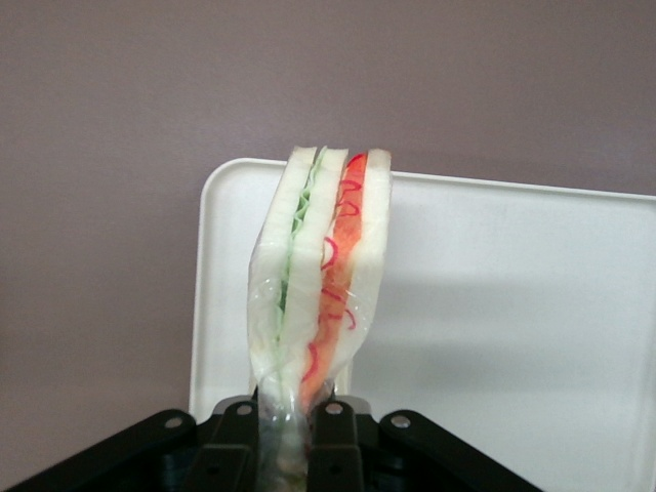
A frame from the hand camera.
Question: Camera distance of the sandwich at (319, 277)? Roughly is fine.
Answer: 14 cm

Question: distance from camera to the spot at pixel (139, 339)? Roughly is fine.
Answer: 32 cm

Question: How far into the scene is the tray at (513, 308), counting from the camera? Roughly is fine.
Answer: 32 cm

